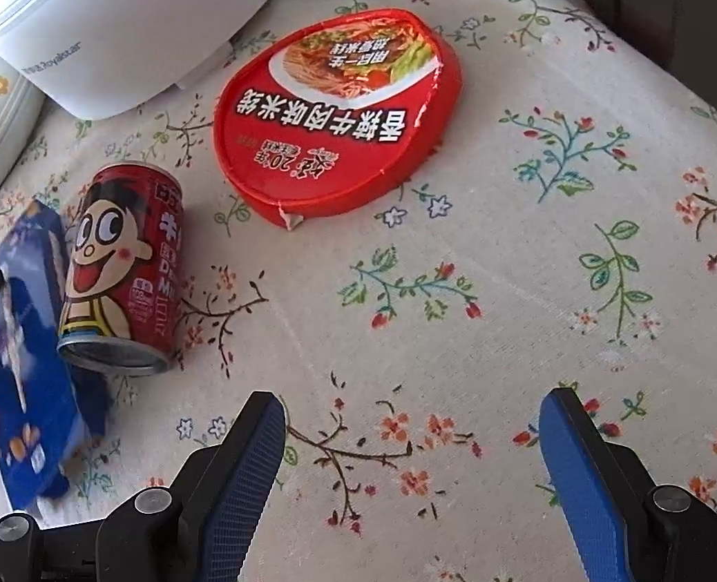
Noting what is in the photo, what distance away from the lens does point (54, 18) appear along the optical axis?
20.4cm

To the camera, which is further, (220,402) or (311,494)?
(220,402)

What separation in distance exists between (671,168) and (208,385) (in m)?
0.202

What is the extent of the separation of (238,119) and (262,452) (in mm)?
176

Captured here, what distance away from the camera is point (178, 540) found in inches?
2.77

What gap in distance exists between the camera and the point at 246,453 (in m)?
0.093

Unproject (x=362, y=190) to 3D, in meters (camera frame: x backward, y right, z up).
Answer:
(-0.194, 0.002, 0.039)

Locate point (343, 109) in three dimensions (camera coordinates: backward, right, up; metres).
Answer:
(-0.210, -0.008, 0.079)

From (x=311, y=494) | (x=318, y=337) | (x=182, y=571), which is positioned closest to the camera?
(x=182, y=571)

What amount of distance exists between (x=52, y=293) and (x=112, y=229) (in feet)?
0.225

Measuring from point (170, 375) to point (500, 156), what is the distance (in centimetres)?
16.9

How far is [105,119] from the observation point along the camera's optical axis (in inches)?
12.31

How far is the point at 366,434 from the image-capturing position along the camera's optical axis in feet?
0.555

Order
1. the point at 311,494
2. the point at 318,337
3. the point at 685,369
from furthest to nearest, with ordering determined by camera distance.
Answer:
the point at 318,337, the point at 311,494, the point at 685,369

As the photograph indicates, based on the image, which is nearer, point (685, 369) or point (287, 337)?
point (685, 369)

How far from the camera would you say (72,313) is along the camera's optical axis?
7.21 inches

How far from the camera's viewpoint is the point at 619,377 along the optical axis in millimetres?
141

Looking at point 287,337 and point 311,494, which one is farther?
point 287,337

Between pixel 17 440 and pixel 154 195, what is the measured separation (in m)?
0.142

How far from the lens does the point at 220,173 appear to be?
24.4 centimetres

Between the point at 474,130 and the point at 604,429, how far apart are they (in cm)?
12.6

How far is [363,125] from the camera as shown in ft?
0.663

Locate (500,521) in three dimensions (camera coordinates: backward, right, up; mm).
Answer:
(-141, 43, -73)
